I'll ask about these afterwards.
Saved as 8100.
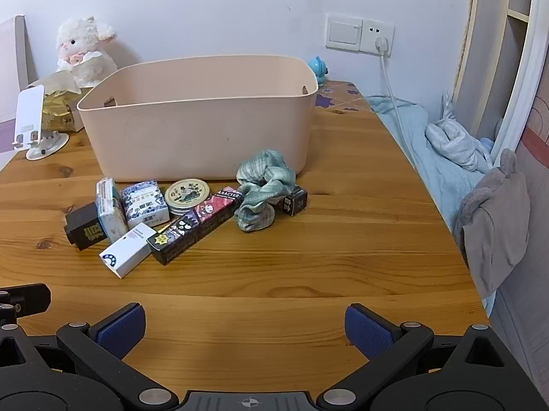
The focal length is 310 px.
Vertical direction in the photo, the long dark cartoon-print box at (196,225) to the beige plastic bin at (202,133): up.
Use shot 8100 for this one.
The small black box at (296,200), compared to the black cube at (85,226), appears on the right side in the image.
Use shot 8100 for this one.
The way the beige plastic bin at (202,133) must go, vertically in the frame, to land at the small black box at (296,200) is down.
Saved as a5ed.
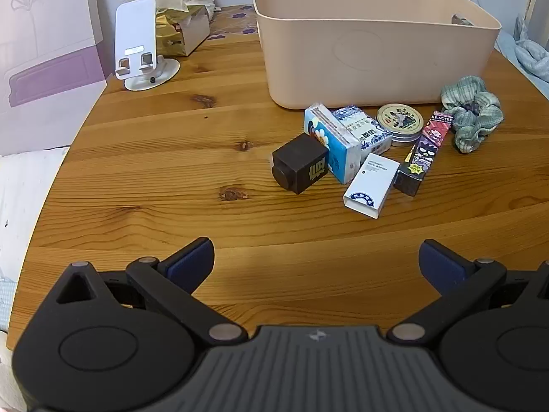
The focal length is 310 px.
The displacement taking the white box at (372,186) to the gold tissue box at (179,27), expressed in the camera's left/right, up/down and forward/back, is 10.6 in to the left, 9.5 in up and 6.4 in forward.
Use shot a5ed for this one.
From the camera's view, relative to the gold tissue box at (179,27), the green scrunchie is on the right.
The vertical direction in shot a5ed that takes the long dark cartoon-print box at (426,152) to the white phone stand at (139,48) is up.
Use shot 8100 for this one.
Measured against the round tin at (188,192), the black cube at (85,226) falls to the left in the image.
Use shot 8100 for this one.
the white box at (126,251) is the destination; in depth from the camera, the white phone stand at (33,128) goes closer
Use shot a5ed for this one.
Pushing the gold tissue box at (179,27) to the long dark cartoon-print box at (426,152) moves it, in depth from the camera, closer
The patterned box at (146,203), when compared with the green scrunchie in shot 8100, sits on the left.
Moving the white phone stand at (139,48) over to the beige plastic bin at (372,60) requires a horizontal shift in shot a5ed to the right.
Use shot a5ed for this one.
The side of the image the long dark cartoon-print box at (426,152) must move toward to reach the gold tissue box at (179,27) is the left.
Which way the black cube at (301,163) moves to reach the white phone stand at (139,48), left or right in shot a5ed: left.
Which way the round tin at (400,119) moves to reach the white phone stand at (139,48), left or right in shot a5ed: left.
